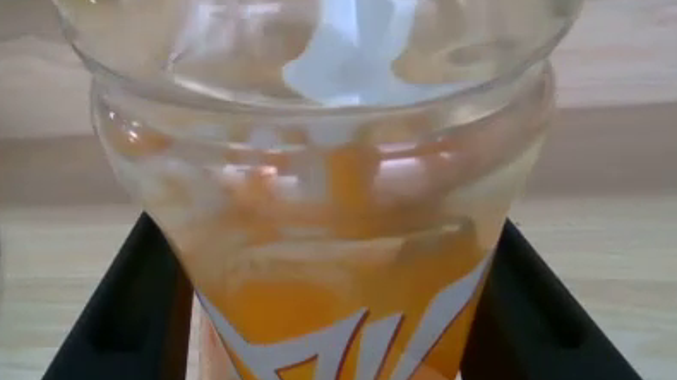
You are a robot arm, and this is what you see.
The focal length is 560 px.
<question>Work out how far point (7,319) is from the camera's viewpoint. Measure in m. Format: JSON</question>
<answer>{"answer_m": 0.325}</answer>
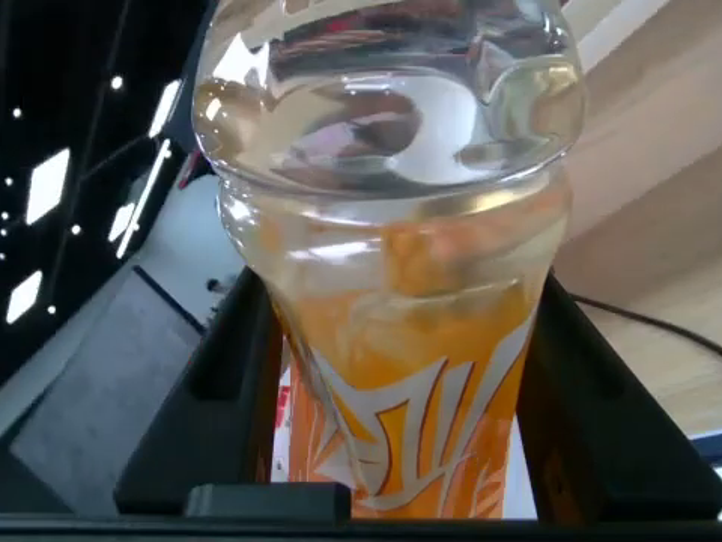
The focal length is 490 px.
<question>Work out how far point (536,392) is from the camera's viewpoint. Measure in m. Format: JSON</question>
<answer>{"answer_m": 0.092}</answer>
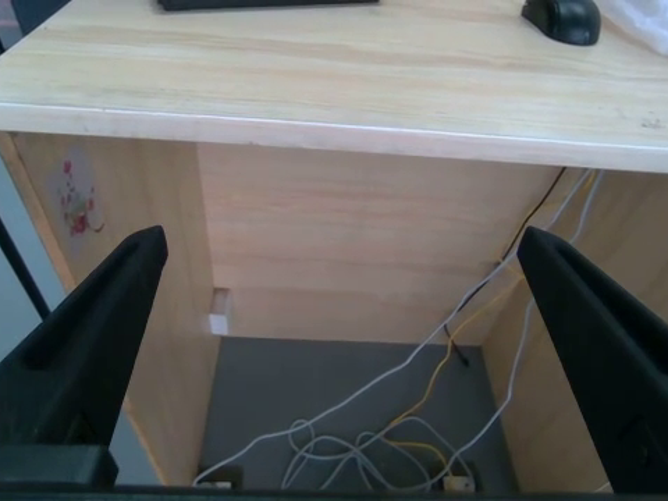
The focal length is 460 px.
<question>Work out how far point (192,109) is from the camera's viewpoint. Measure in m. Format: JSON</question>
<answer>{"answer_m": 0.300}</answer>
